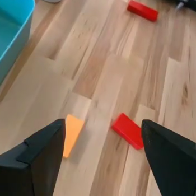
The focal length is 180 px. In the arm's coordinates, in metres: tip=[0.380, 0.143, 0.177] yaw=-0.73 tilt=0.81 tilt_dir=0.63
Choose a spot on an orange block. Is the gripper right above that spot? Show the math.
Orange block: at (71, 134)
Going straight down, the gripper lands at: (71, 161)
Error right in the picture ≈ -0.003 m
Error up in the picture ≈ 0.038 m
Picture right, in the arm's axes = (cos(yaw), sin(yaw)) = (cos(-0.73), sin(-0.73)) = (0.745, -0.667)
Picture up, in the arm's axes = (-sin(yaw), cos(yaw)) = (0.667, 0.745)
Move = error right * picture right + error up * picture up = -0.003 * (0.745, -0.667) + 0.038 * (0.667, 0.745) = (0.023, 0.030) m
Goal = tip + move = (0.380, 0.143) + (0.023, 0.030) = (0.403, 0.173) m
Length of the move = sqrt(0.023^2 + 0.030^2) = 0.038 m
Lined up (within 0.02 m)? 0.038 >= 0.02, so no
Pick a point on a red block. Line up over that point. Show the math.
Red block: at (129, 130)
Going straight down, the gripper lands at: (71, 161)
Error right in the picture ≈ 0.093 m
Error up in the picture ≈ 0.049 m
Picture right, in the arm's axes = (cos(yaw), sin(yaw)) = (cos(-0.73), sin(-0.73)) = (0.745, -0.667)
Picture up, in the arm's axes = (-sin(yaw), cos(yaw)) = (0.667, 0.745)
Move = error right * picture right + error up * picture up = 0.093 * (0.745, -0.667) + 0.049 * (0.667, 0.745) = (0.102, -0.026) m
Goal = tip + move = (0.380, 0.143) + (0.102, -0.026) = (0.482, 0.117) m
Length of the move = sqrt(0.102^2 + (-0.026)^2) = 0.105 m
Lined up before moving (within 0.02 m)? 0.105 >= 0.02, so no
